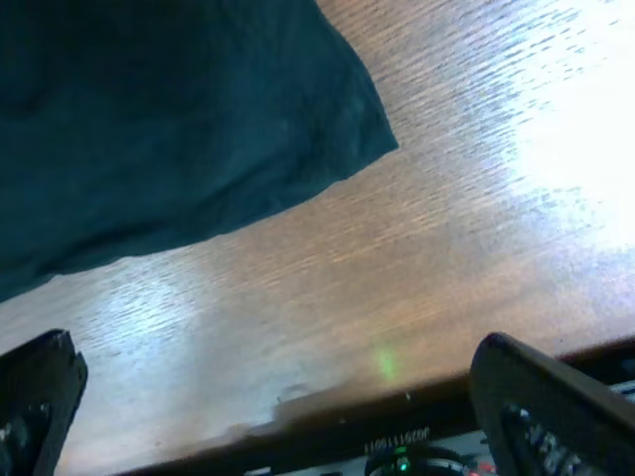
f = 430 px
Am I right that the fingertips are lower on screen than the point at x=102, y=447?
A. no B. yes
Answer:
A. no
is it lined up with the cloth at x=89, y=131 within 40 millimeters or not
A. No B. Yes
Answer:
A. No
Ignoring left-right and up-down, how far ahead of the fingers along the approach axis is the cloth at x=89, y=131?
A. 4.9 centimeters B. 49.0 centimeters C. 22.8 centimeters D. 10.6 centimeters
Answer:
D. 10.6 centimeters
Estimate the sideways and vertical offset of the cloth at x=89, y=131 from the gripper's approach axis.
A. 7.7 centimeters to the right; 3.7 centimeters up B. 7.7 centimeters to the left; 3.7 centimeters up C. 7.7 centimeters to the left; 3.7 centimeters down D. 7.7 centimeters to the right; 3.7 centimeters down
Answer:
B. 7.7 centimeters to the left; 3.7 centimeters up
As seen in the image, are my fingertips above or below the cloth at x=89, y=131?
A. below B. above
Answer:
A. below
